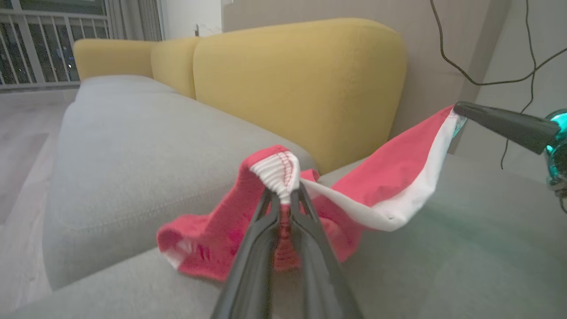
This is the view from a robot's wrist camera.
Q1. Compared with pixel 148,71, is pixel 352,71 closer to the camera? (Y/N)
A1. Y

Q2. How far away from the viewer does the grey sofa seat at pixel 133,154 sit (inches)?
A2. 17.3

Q3. How far away from the viewer does pixel 93,109 sit (inches)?
A3. 29.8

Q4. Camera-to-pixel 121,59 range (inches)?
A4. 80.2

Q5. Pixel 57,211 or pixel 224,144, which one's closer?
A5. pixel 57,211

Q6. I'm checking: pixel 166,34 further than 61 in from the camera? (Y/N)
A6. Y

Q7. How far is it from pixel 166,34 over to the grey sofa seat at pixel 133,154 (inches)?
A7. 118.2

